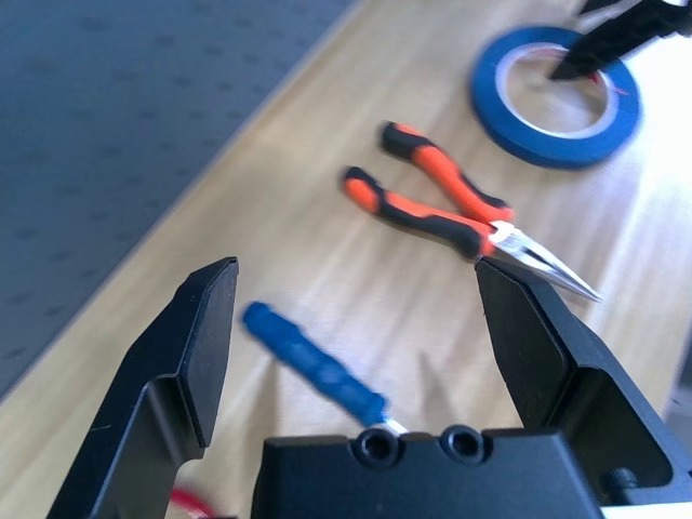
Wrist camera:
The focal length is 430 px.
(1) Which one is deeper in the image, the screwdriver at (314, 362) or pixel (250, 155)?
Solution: Pixel (250, 155) is the more distant one.
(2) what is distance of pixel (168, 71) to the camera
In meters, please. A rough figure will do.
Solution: About 0.18 m from the camera.
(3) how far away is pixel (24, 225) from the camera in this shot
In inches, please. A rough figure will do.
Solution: 6 in from the camera.
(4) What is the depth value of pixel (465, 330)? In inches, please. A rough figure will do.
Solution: About 9 in.
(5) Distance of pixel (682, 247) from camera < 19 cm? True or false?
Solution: false
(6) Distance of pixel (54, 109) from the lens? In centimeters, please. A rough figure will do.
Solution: I'd say 14 cm.
